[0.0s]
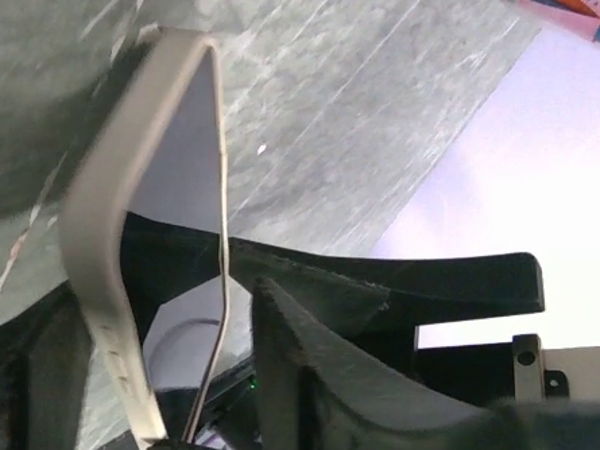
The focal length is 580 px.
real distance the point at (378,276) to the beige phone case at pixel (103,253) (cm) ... 13.8
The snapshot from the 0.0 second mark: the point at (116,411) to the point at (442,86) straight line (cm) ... 32.9
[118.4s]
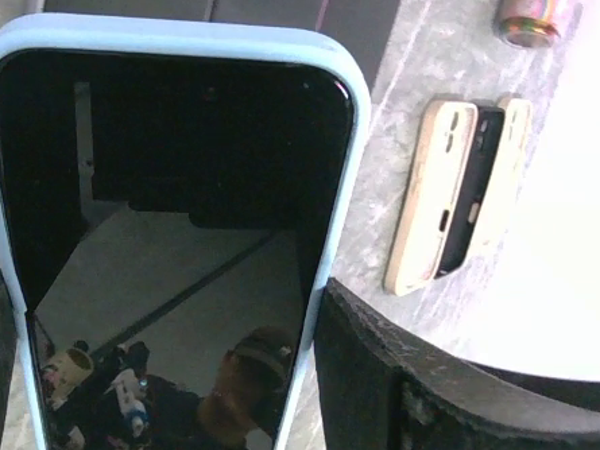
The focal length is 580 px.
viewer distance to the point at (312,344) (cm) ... 14.7
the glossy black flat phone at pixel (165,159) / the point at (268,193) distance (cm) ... 2.2
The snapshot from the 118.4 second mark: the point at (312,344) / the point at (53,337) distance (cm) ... 6.3
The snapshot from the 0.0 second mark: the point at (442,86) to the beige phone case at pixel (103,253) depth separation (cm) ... 34.8
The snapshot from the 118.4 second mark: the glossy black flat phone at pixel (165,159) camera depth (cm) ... 11.3
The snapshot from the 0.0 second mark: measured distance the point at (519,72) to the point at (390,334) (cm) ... 55.6
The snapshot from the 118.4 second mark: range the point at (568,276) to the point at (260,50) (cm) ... 74.5
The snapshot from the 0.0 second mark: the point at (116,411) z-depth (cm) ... 32.9
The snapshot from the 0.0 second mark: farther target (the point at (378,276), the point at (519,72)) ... point at (519,72)
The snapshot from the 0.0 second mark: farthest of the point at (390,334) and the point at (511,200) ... point at (511,200)
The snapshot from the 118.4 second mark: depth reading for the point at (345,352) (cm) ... 11.8
